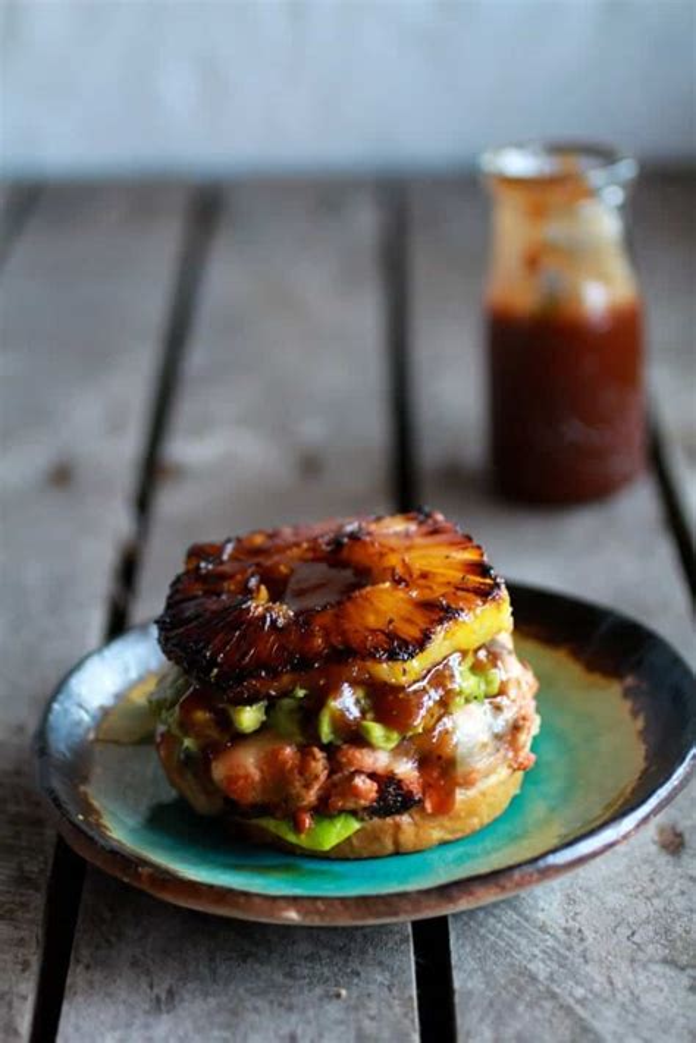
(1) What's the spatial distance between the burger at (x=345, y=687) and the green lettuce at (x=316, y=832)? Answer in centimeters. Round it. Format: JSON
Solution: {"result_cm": 4}
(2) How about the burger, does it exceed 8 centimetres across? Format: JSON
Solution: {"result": true}
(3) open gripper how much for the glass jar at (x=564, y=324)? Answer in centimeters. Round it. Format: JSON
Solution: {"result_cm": 6}
